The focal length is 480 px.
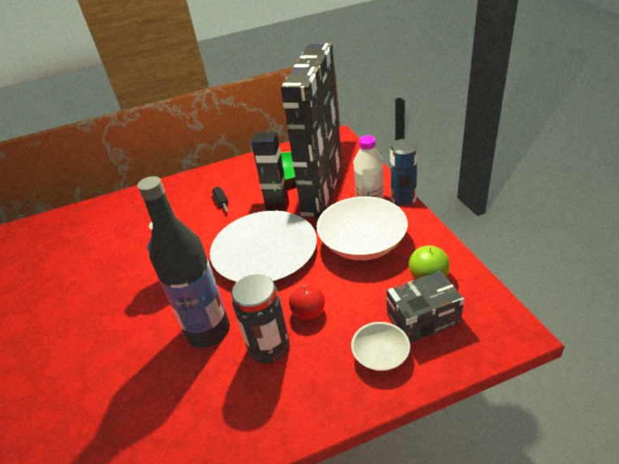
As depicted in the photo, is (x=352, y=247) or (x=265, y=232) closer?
(x=352, y=247)

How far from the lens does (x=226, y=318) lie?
0.795m

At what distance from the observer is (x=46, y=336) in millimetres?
845

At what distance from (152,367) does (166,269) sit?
0.198m

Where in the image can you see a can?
[404, 172]

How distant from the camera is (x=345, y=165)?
1.152 metres

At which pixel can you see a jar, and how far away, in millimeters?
(260,318), 674 millimeters

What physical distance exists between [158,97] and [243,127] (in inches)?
44.00

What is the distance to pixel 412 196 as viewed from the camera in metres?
0.991

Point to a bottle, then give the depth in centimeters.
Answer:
[183,271], 67.6 centimeters

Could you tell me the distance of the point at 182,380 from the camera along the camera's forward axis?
74.3 centimetres

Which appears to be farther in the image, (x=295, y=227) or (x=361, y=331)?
(x=295, y=227)

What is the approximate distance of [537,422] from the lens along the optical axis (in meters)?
1.564

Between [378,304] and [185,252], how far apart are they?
337 millimetres

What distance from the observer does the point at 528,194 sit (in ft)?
8.052

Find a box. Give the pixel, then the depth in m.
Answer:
(425,306), 0.723 m

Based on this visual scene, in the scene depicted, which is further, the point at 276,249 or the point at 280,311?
the point at 276,249

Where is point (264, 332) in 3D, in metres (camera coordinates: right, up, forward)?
(-0.065, -0.145, 0.694)

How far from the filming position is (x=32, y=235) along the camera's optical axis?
1.081m

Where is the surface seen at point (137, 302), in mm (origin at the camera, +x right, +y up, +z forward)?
(-315, -130, 882)

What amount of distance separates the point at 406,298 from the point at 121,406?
45.8 centimetres
